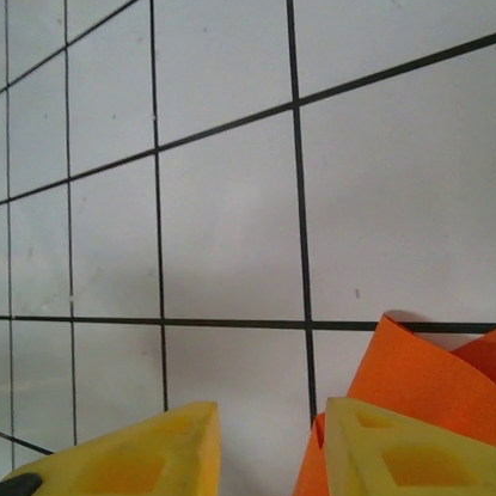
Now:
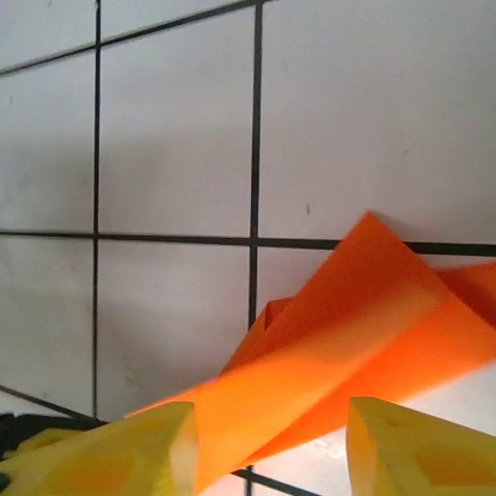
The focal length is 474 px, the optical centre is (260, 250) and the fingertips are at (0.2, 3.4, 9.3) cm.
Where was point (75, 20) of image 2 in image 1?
[136, 131]
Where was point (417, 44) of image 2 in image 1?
[447, 137]
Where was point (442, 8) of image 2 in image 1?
[467, 104]
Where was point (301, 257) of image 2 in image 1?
[355, 339]
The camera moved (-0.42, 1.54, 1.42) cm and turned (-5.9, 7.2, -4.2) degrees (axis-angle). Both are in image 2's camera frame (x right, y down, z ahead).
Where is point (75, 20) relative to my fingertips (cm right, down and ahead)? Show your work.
Match in image 1: (136, 131)
Lens distortion: small
Without the rotation = (136, 131) rotated by (5.9, -7.2, 4.2) degrees = (76, 59)
Disparity in y = 59 - 20 = 39 px
Pixels from centre = 59 - 250 = -191 px
Depth = (focal length * move down - pixels from centre * move ahead) / disparity = (474 * 1.54 - (-191) * 1.42) / 39 = (729.96 - (-271.22)) / 39 = 1001.18 / 39 = 25.7 cm
Right of the camera = (x - centre x) * depth / focal length = (75 - 260) * 25.7 / 474 = -10.0 cm
Down from the camera = (y - centre y) * depth / focal length = (20 - 250) * 25.7 / 474 = -12.5 cm
From the fingertips = (right, down, depth) - fingertips = (-10.0, -12.5, 25.7) - (0.2, 3.4, 9.3) = (-10.2, -15.9, 16.4) cm
Between the fingers? no
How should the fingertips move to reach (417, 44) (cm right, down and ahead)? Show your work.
Match in image 1: (447, 137)
Lens distortion: small
Without the rotation = (447, 137) rotated by (5.9, -7.2, 4.2) degrees = (395, 102)
Disparity in y = 102 - 44 = 58 px
Pixels from centre = 102 - 250 = -148 px
Depth = (focal length * move down - pixels from centre * move ahead) / disparity = (474 * 1.54 - (-148) * 1.42) / 58 = (729.96 - (-210.16)) / 58 = 940.12 / 58 = 16.2 cm
Right of the camera = (x - centre x) * depth / focal length = (417 - 260) * 16.2 / 474 = 5.4 cm
Down from the camera = (y - centre y) * depth / focal length = (44 - 250) * 16.2 / 474 = -7.0 cm
From the fingertips = (right, down, depth) - fingertips = (5.4, -7.0, 16.2) - (0.2, 3.4, 9.3) = (5.2, -10.4, 6.9) cm
Between the fingers? no
